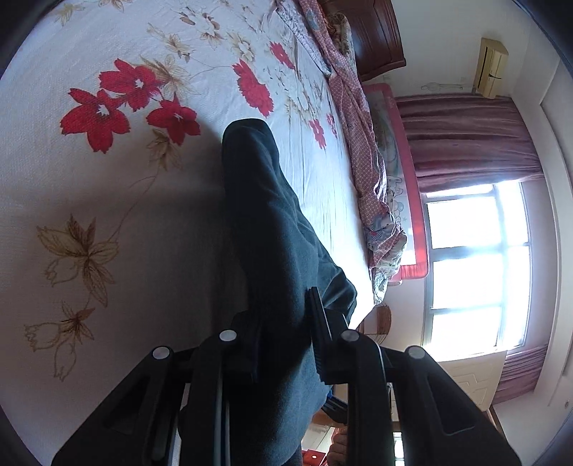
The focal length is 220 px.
Query: Given 10 inches, is the spot at [333, 165] nearer the camera than that? Answer yes or no.
Result: No
Query: Checking: how far is the spot at [328, 335] from the spot at [414, 204]? Use a full sentence.
Result: In the real scene, the spot at [328, 335] and the spot at [414, 204] are separated by 64.5 inches, point to point.
Query: nearer the camera? the spot at [144, 310] or the spot at [331, 407]
Use a full sentence.
Result: Between the spot at [144, 310] and the spot at [331, 407], the one closer to the camera is the spot at [144, 310].
Query: Camera-to-spot at [123, 251] range? Use a full sentence.
Result: The depth of the spot at [123, 251] is 4.4 inches.
Query: Measure the straight-line distance from the spot at [345, 378] to the spot at [331, 407]. Use a full sentence.
Result: The real-world distance between the spot at [345, 378] and the spot at [331, 407] is approximately 15.4 inches.
Query: Say how far the spot at [144, 310] is from the spot at [123, 251]. Use a full sentence.
Result: The spot at [144, 310] and the spot at [123, 251] are 1.6 inches apart.
